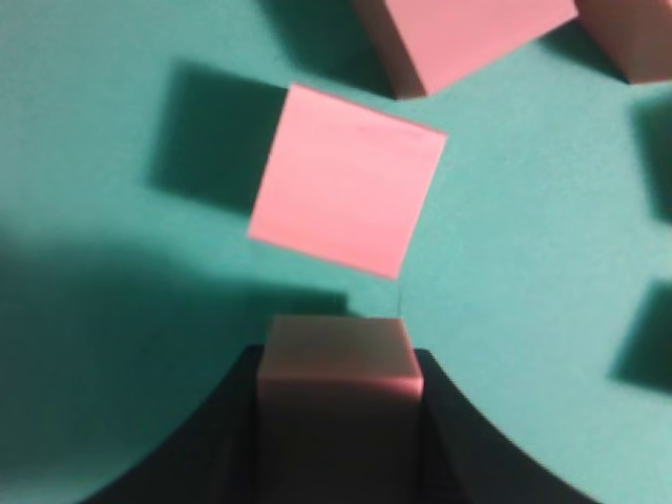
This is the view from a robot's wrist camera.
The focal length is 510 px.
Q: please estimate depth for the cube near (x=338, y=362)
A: 9.8 centimeters.
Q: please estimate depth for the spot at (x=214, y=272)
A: 12.8 centimeters.
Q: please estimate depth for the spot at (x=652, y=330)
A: 14.0 centimeters.
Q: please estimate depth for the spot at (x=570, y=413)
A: 14.4 centimeters.
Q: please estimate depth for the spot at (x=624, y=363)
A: 14.2 centimeters.
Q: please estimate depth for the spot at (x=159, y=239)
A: 12.5 centimeters.
